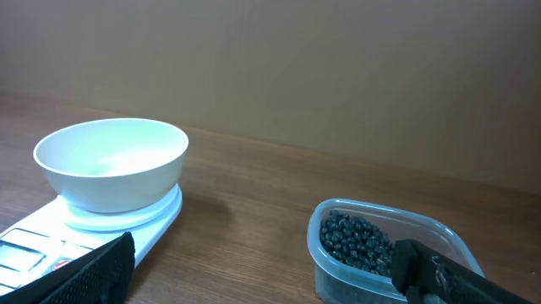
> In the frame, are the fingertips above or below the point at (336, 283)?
above
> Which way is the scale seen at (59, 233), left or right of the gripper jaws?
left
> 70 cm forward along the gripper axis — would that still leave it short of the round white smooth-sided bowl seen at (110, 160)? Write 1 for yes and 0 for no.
0
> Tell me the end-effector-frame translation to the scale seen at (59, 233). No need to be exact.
left: 23 cm; down: 13 cm; forward: 16 cm
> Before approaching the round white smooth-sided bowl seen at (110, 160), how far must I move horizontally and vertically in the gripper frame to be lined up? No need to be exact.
left: 23 cm; down: 11 cm
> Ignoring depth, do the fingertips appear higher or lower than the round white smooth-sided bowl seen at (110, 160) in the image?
lower
